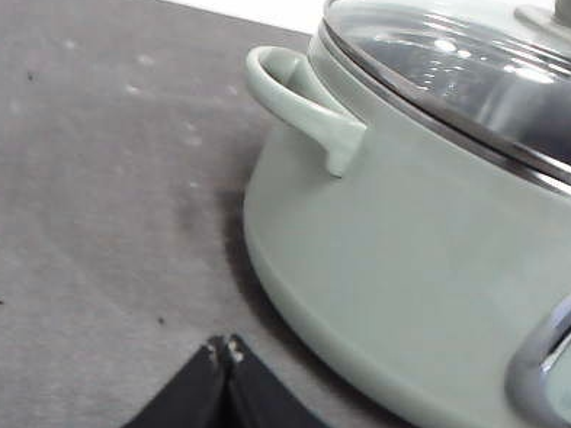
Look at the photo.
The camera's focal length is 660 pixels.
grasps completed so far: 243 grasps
What's the distance from my viewpoint to the pot seen at (432, 296)? Give it in inches. Digits only.

10.2

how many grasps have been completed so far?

243 grasps have been completed so far.

From where this photo was taken, how far away is the point at (410, 332)? Give it in inches. Digits only.

10.5

Report the depth value at the point at (490, 231). Give it in inches. Digits only.

9.5

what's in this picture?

a pale green pot with a clear lid sits on a grey, slightly speckled surface, with a dark gripper tip poking in at the bottom.

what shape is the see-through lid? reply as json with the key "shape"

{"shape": "round"}

So how far away from us is the point at (63, 258) in this picture? Give it in inches. Digits only.

12.7

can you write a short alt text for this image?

close-up of a light green pot with a glass lid on a grey surface.

